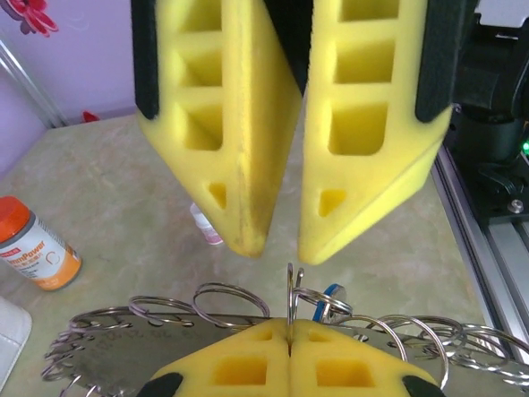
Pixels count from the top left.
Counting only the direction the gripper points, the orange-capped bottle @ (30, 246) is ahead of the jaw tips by 22.1 centimeters.
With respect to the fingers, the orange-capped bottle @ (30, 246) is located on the left.
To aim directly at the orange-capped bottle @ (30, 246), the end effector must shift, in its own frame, down.
